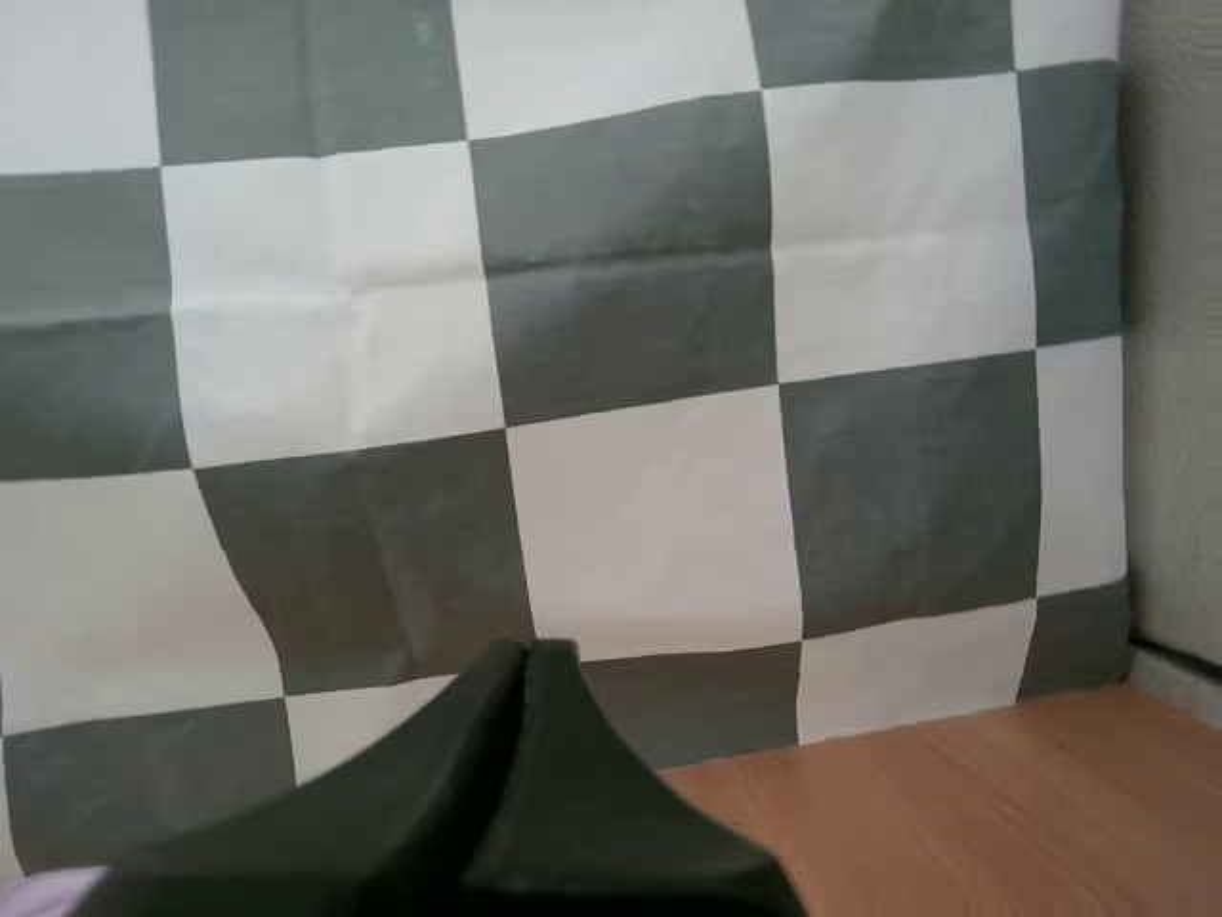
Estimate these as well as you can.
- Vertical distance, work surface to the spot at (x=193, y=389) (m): 0.267
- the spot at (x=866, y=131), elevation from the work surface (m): 0.364
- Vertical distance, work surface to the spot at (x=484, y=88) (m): 0.404
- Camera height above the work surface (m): 0.274
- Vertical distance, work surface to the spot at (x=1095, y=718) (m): 0.000
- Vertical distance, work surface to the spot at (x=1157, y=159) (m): 0.335
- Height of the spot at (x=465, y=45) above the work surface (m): 0.429
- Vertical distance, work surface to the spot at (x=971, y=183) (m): 0.332
